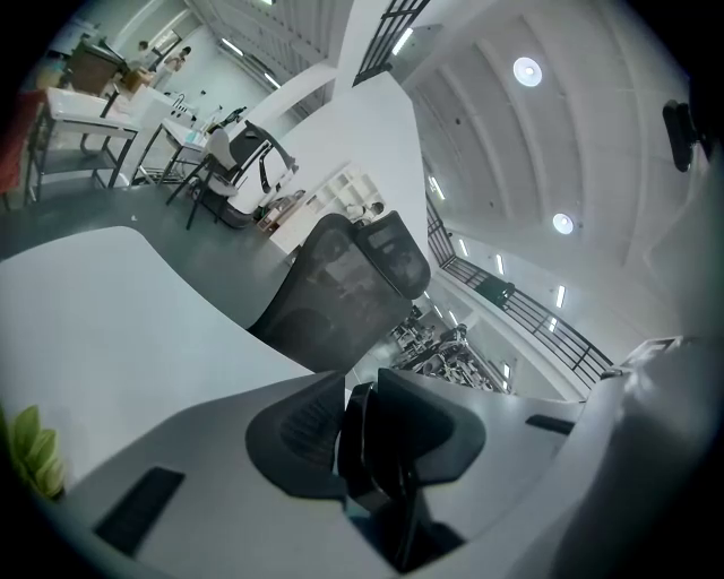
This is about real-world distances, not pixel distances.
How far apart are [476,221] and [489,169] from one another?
2.455 metres

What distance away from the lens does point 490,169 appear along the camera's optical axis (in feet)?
15.029

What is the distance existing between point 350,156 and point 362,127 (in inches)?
26.46

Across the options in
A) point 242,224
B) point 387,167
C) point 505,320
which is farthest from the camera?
point 505,320

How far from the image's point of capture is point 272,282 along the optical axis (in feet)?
6.632

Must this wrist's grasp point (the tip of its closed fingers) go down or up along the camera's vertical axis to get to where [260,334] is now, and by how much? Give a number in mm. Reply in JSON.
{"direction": "down", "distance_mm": 101}

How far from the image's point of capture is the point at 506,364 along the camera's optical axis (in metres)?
4.439

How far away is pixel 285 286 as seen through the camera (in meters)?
0.477

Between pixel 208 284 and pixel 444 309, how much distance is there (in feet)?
25.051

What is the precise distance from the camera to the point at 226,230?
5.753 ft

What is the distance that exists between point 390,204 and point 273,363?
3.658 m

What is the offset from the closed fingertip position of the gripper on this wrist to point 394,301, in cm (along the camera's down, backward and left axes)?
(1.3, -56.3, -12.9)

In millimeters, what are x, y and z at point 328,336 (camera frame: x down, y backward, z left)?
(185, -593, 111)

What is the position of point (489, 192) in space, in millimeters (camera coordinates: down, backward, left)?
(-3629, -5338, -5091)

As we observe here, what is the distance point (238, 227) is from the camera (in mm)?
1912

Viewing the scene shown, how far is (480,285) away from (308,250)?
618.3 centimetres

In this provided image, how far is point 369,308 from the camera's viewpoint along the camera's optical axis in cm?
63.6

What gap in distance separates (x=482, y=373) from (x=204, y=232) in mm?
5832

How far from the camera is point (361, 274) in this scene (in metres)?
0.572

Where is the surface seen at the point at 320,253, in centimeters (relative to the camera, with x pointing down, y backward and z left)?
(-9.1, -49.1, 11.4)

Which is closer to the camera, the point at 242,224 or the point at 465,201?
the point at 242,224

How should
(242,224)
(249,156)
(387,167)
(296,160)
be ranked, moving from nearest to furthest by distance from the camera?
(249,156) < (242,224) < (296,160) < (387,167)

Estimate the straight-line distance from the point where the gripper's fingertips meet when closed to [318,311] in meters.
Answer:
0.461

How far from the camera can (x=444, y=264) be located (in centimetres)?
668.9

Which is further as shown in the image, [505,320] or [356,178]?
[505,320]

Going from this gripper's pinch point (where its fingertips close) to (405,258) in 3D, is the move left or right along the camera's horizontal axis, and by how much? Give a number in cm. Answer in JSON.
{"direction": "right", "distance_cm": 15.5}

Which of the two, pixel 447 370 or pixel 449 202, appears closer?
pixel 447 370
